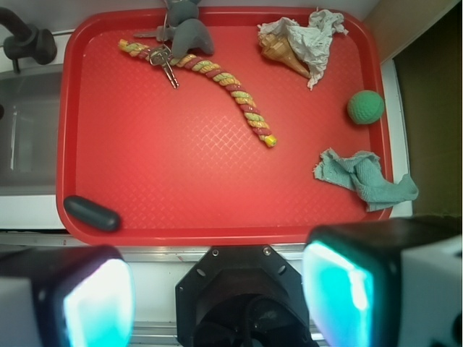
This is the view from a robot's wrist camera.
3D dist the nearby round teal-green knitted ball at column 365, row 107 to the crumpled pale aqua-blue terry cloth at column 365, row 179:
8.6cm.
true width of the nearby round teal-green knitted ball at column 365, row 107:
4.2cm.
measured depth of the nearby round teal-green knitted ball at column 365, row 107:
27.3cm.
